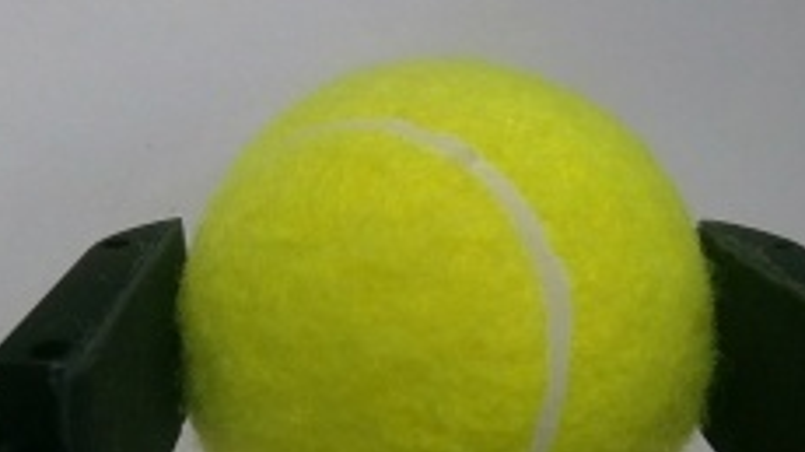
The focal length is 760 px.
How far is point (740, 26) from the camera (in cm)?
27.0
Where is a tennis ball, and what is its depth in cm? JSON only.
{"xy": [446, 313], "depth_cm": 8.0}
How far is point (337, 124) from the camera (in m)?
0.087
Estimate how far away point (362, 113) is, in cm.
8.7
